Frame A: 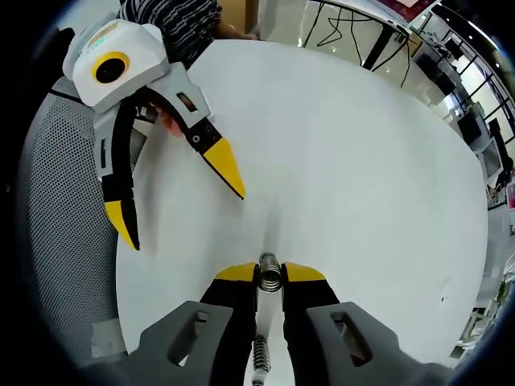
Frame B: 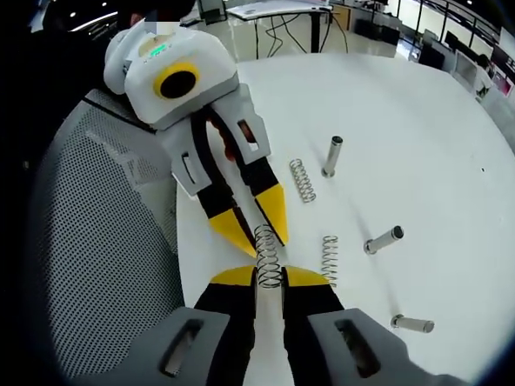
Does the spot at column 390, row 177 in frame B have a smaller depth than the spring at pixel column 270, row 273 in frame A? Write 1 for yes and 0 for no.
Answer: 0
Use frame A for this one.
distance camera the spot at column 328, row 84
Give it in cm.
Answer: 23.3 centimeters
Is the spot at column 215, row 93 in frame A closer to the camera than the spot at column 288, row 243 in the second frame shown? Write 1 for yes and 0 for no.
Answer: 0
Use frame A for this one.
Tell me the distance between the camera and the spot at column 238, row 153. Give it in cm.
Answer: 18.9 centimeters
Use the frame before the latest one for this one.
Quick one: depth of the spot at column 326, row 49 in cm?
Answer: 51.8 centimeters
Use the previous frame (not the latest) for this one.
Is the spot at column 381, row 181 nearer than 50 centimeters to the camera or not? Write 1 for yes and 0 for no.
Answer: 1
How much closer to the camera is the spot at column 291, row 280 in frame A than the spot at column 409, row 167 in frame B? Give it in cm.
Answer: 11.9 centimeters
